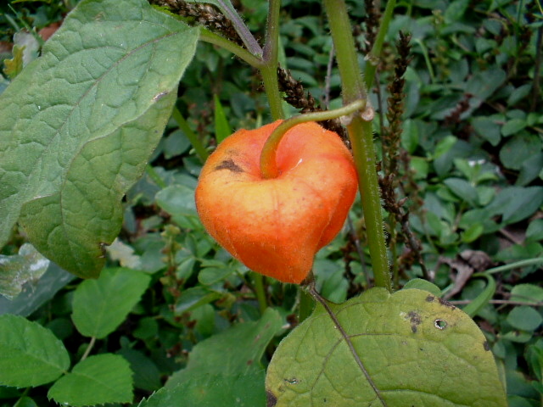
1. Find the distance between the orange husk at (277, 202) and the curved stem at (291, 123). In cm, please. Return JSON.
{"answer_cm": 2.3}
2. Width across the orange husk at (277, 202), please. In cm, please. Return JSON.
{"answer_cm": 4.4}
3. What's the camera depth reading for the orange husk at (277, 202) (cm)? Return JSON.
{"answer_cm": 20.4}
4. How far from the camera would you say the curved stem at (291, 123) is (cm)? Return JSON.
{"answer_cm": 21.1}
